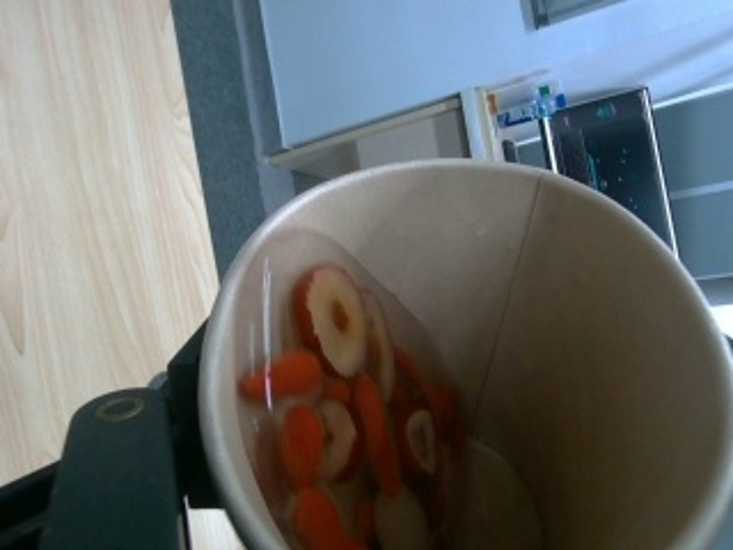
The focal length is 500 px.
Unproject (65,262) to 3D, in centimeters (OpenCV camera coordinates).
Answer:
(-20.8, -0.9, 35.8)

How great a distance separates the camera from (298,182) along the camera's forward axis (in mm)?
1842

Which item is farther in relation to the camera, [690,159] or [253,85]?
[690,159]

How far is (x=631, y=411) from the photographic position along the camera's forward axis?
0.271 ft

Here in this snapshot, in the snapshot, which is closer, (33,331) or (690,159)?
(33,331)

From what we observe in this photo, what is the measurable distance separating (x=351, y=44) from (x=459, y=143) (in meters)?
0.459

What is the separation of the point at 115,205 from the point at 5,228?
3.37 inches

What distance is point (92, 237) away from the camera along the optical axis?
1.245ft

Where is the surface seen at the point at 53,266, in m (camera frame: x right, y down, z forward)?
(-0.211, -0.005, 0.350)

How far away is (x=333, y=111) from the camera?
1.563m

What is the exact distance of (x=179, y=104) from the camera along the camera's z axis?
1.593 ft

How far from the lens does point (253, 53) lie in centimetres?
166.4

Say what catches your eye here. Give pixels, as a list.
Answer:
- paper cup (489, 367)

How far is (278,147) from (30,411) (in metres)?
1.433

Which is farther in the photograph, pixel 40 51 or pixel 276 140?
pixel 276 140

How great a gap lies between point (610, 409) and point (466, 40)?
1470 mm

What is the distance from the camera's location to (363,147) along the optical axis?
1552mm

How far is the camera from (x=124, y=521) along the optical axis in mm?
50
